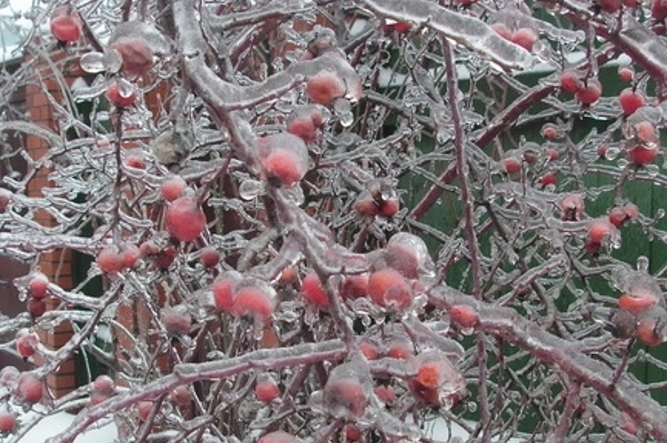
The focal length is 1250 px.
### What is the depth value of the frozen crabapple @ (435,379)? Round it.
Approximately 53 centimetres

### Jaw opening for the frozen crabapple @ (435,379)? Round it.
Approximately 2 centimetres

